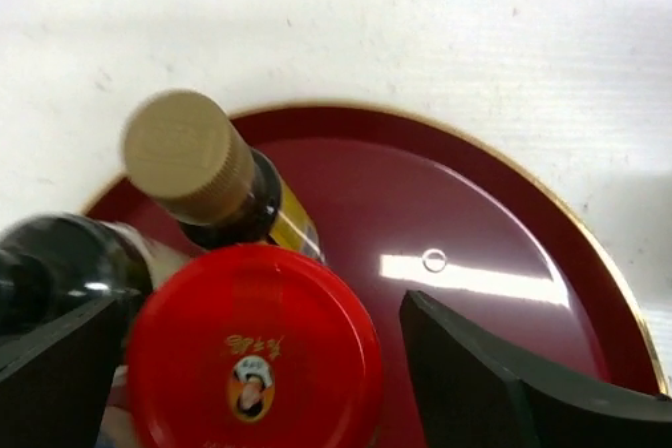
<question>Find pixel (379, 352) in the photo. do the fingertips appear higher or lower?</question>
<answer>higher</answer>
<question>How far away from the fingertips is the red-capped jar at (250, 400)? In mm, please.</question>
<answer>about 30 mm</answer>
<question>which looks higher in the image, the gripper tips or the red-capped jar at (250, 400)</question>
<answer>the gripper tips</answer>
